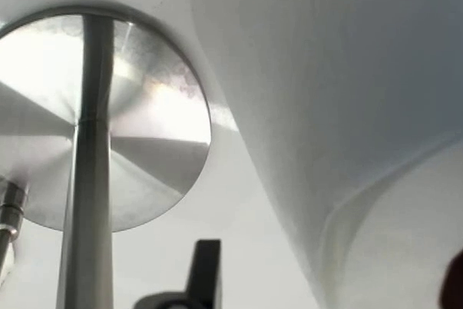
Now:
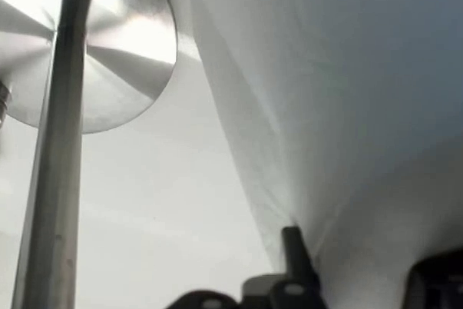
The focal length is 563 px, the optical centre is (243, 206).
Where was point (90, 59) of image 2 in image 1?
[114, 154]
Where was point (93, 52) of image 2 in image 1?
[117, 145]
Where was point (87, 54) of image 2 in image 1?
[111, 149]
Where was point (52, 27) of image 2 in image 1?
[73, 121]
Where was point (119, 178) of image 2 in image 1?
[149, 276]
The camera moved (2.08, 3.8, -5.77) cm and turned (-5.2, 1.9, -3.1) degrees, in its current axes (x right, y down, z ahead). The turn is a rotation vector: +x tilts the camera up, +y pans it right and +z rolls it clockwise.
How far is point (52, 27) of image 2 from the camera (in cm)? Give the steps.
Same point in image 1: (73, 121)
Lens distortion: small
Without the rotation = (73, 121) rotated by (5.2, -1.9, 3.1) degrees = (55, 57)
Shift in y = 57 - 27 = 30 px
Pixels from centre = 57 - 206 = -149 px
Depth = (focal length · move down - pixels from centre · move ahead) / shift = (563 · 3.8 - (-149) · (-5.77)) / 30 = (2139.4 - 859.73) / 30 = 1279.67 / 30 = 42.7 cm
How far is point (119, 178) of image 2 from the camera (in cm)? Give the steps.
Same point in image 1: (149, 276)
Lens distortion: small
Without the rotation = (149, 276) rotated by (5.2, -1.9, 3.1) degrees = (128, 219)
Shift in y = 219 - 178 = 41 px
Pixels from centre = 219 - 206 = 13 px
Depth = (focal length · move down - pixels from centre · move ahead) / shift = (563 · 3.8 - 13 · (-5.77)) / 41 = (2139.4 - (-75.01)) / 41 = 2214.41 / 41 = 54.0 cm
